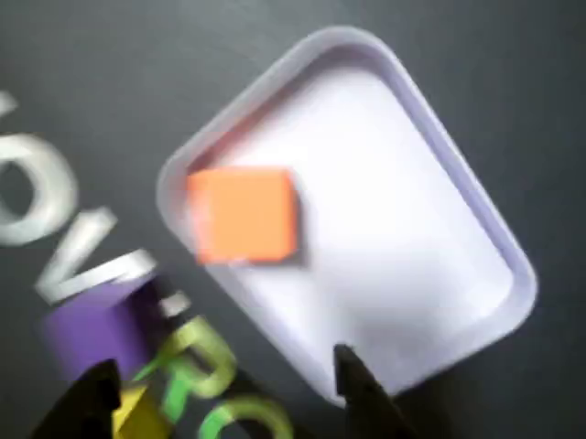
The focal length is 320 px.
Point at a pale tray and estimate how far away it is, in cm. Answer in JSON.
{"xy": [404, 239], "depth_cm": 10.9}
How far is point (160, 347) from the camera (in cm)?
11.3
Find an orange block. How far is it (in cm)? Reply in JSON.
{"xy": [244, 214], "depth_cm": 8.6}
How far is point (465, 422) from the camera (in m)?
0.130
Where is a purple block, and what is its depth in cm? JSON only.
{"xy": [96, 325], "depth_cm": 9.7}
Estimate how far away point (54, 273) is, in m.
0.122
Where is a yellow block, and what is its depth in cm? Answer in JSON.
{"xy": [143, 415], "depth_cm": 12.6}
